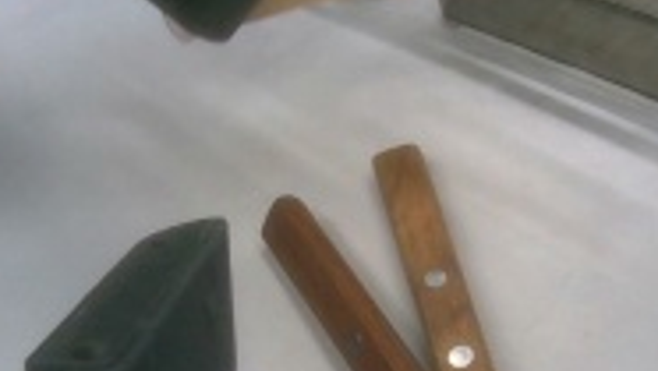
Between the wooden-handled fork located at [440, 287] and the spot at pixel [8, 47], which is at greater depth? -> The spot at pixel [8, 47].
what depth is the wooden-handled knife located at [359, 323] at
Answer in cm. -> About 19.0 cm.
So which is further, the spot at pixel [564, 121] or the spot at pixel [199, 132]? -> The spot at pixel [199, 132].
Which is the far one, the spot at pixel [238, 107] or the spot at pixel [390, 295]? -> The spot at pixel [238, 107].
